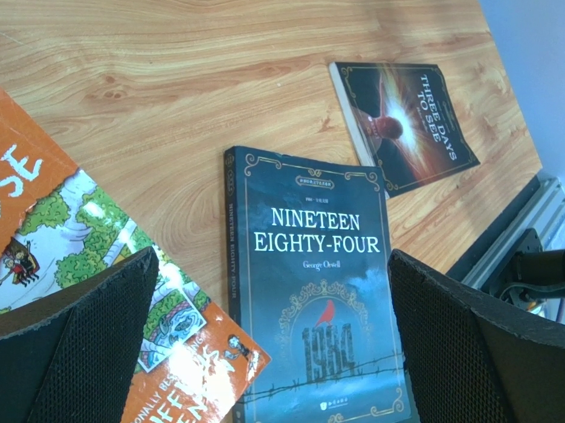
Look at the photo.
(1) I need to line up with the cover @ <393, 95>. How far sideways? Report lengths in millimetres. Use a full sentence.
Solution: The side-to-side move that centers the gripper on the cover @ <393, 95> is 130 mm to the right.
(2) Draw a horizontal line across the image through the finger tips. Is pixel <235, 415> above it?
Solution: No.
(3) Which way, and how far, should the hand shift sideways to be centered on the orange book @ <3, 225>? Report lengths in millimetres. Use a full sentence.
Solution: To line the gripper up with the orange book @ <3, 225>, it needs to move 122 mm to the left.
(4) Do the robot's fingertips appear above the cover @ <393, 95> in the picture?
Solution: No.
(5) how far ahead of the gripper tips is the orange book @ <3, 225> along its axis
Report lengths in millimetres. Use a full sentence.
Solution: The along-axis distance from the fingertips to the orange book @ <3, 225> works out to 25 mm.
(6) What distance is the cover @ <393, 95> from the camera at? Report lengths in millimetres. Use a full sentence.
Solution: Relative to the camera, the cover @ <393, 95> sits at a depth of 434 mm.
